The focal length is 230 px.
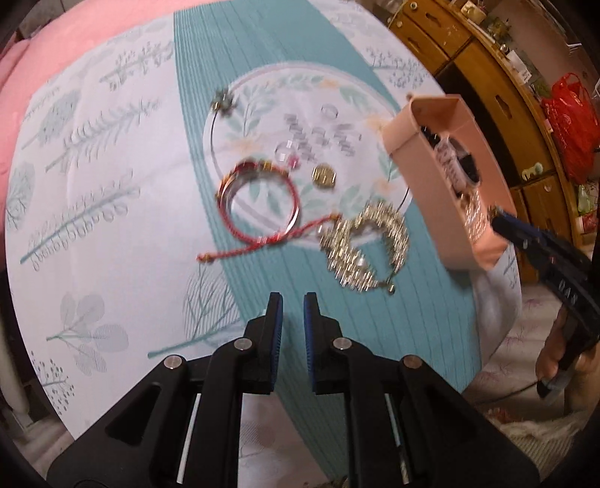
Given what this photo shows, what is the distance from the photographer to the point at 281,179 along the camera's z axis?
17.5 cm

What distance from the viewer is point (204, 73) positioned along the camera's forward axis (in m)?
0.180

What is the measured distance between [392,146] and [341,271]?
12.6 cm

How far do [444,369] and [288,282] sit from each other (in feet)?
0.645

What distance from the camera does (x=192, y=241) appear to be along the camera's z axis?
0.154 m

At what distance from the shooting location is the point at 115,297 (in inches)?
5.29

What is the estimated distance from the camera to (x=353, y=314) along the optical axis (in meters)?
0.169

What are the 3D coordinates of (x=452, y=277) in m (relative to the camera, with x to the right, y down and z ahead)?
(0.162, 0.041, 0.195)

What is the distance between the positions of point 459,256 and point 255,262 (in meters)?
0.175

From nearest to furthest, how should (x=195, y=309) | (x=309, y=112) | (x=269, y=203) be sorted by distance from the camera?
1. (x=195, y=309)
2. (x=269, y=203)
3. (x=309, y=112)

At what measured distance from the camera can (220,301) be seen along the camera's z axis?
0.498ft

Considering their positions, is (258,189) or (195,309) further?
(258,189)

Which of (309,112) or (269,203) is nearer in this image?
(269,203)

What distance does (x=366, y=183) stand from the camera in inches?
7.48

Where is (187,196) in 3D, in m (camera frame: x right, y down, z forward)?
(-0.080, -0.031, 0.159)

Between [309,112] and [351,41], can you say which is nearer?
[309,112]

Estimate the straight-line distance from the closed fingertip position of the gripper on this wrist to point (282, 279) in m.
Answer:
0.033

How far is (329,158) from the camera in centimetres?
18.7

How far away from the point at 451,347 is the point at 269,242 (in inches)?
8.51

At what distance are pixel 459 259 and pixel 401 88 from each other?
0.221m

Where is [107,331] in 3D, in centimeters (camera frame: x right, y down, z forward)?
(-14.9, 7.5, 12.7)

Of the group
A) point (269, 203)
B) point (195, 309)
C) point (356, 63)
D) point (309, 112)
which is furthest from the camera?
point (356, 63)

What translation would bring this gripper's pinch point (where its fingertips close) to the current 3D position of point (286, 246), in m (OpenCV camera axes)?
(-0.006, -0.028, 0.037)

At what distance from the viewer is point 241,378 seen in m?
0.066

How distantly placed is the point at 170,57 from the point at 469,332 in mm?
465

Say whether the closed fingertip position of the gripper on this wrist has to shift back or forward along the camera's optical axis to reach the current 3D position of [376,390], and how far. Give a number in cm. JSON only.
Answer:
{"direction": "back", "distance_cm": 7.6}

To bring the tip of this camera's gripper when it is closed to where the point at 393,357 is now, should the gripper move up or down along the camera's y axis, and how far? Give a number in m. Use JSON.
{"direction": "down", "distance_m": 0.070}
